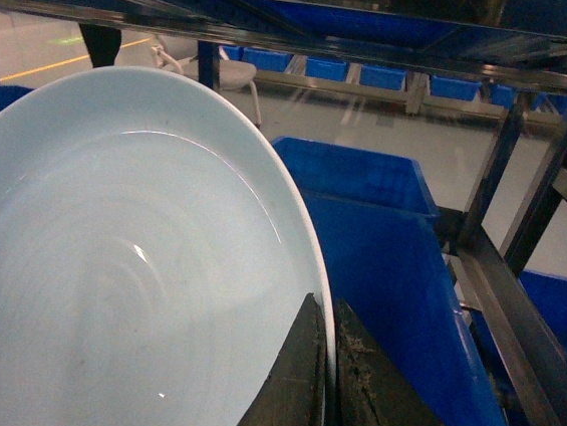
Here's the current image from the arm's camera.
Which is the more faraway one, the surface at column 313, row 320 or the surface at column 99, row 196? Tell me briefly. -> Looks like the surface at column 99, row 196.
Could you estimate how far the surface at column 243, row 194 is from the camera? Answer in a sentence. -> I'd say 0.122 m.
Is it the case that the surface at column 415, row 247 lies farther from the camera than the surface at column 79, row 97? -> Yes.
